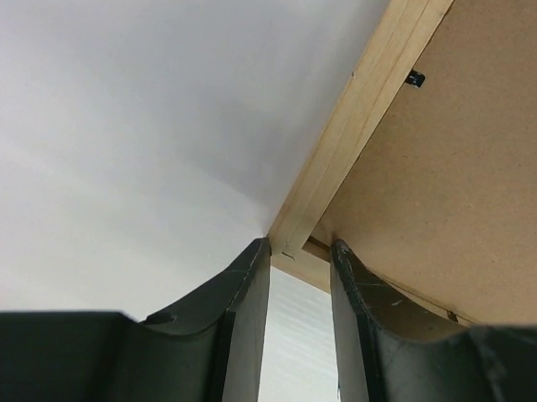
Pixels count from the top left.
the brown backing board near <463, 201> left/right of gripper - right
